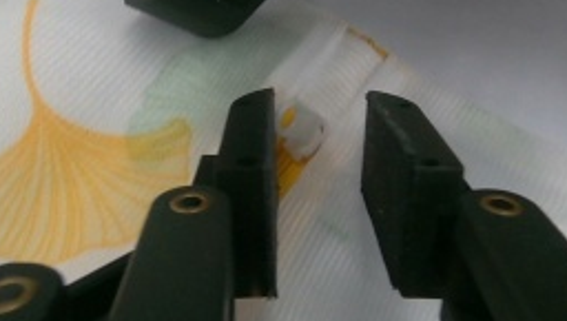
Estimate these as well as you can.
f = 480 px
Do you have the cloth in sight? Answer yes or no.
Yes
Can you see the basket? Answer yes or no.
No
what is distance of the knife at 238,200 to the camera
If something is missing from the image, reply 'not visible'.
not visible
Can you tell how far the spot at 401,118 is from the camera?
84 mm
